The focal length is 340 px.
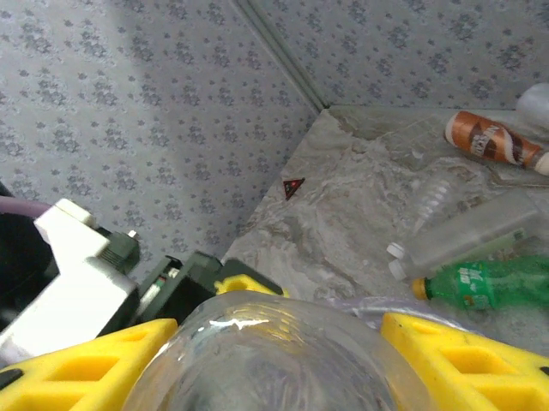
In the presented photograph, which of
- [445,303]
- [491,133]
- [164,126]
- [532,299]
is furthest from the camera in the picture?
[164,126]

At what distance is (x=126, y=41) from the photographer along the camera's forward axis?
2.104 ft

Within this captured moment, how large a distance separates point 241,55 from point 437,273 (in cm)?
63.3

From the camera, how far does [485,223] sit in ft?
1.466

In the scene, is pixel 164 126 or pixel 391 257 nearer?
pixel 391 257

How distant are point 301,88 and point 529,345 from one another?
0.739 meters

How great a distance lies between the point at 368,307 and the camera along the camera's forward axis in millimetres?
240

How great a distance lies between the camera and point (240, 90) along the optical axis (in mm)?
808

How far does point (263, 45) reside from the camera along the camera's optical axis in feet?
2.666

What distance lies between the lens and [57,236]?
0.131 meters

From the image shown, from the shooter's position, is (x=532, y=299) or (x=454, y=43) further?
(x=454, y=43)

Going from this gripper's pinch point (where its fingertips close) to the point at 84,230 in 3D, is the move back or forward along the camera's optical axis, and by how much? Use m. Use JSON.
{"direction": "forward", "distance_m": 0.040}

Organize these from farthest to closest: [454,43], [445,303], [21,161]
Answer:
[21,161] > [454,43] > [445,303]

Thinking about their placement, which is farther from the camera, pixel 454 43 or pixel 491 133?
pixel 454 43

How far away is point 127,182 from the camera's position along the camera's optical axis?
0.707 metres

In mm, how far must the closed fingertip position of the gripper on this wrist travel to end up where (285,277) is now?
602

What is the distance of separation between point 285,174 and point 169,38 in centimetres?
40.3

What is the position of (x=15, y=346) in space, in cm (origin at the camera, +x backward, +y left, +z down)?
(-10.8, 8.5, 4.6)

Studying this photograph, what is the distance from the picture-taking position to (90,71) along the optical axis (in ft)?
2.028

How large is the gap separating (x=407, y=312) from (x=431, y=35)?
0.520m

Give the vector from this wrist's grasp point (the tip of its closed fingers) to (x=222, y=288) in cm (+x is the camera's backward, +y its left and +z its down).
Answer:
(-9.3, 3.1, 1.1)

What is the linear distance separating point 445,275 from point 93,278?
443 millimetres

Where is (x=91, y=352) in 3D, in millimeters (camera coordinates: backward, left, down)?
(-71, 39, 31)

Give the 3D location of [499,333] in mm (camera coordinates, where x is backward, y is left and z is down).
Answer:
(-420, -284, 162)

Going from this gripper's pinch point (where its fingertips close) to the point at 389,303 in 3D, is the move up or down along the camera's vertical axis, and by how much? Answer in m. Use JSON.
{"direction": "down", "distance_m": 0.034}

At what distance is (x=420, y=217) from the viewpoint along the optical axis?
0.523m

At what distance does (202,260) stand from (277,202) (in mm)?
632
